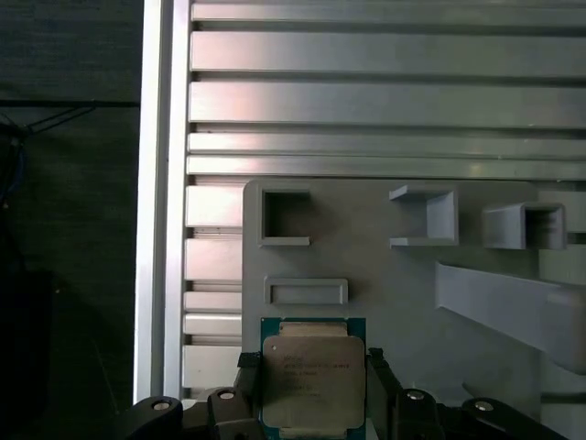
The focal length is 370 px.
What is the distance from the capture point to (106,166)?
1146 millimetres

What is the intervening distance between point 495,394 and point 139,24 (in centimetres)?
133.9

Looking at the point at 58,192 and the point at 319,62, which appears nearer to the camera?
the point at 319,62

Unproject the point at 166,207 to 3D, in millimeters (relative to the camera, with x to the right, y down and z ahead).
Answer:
(-96, -12, 278)

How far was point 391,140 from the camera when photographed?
0.276m

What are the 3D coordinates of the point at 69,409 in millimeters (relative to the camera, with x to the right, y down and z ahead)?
(-681, 568, 1101)

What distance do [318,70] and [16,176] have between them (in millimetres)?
1211

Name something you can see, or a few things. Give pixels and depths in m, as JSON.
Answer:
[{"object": "cpu", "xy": [313, 379], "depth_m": 0.150}]

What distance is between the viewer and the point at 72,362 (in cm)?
110.7

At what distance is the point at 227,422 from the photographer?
9.3 centimetres

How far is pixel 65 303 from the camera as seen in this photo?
1.118m

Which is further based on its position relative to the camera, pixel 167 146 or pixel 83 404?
pixel 83 404

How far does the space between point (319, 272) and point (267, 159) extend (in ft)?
0.306

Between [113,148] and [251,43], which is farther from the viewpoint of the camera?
[113,148]

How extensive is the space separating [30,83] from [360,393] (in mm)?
1428

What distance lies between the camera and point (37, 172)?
114.3 centimetres

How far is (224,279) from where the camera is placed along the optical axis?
272 mm

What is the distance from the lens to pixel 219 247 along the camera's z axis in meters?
0.273
